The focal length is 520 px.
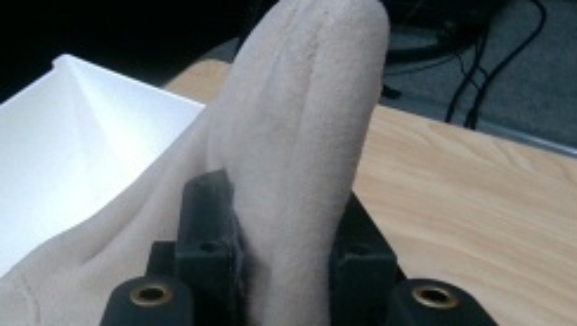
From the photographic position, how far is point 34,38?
3.388 ft

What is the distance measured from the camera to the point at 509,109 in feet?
4.602

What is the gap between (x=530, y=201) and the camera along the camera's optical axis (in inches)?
15.78

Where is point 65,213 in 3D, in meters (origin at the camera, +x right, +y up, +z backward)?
(-0.210, -0.047, -0.458)

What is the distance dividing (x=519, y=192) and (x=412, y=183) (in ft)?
0.247

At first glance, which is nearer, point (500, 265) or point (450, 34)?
point (500, 265)

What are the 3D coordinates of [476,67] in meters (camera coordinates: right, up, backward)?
(0.520, 0.267, -1.555)

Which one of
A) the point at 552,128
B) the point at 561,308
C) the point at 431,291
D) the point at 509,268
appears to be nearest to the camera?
the point at 431,291

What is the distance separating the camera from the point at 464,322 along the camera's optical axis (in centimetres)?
6.8

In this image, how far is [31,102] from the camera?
0.403 m

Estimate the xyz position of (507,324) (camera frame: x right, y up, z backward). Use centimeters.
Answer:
(13.3, -10.0, -33.2)

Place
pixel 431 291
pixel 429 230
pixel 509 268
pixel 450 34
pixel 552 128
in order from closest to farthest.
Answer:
pixel 431 291 < pixel 509 268 < pixel 429 230 < pixel 552 128 < pixel 450 34

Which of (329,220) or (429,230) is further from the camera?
(429,230)

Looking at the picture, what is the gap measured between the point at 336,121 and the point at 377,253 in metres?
0.021

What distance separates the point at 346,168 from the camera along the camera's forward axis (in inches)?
3.28

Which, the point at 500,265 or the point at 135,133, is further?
the point at 135,133

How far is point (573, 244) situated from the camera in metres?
0.368

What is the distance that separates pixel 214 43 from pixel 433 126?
107.1 cm

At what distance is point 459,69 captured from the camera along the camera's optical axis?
157.4cm

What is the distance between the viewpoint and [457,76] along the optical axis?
1.557 metres

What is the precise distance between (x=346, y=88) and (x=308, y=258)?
27 millimetres

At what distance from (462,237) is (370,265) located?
0.330 m
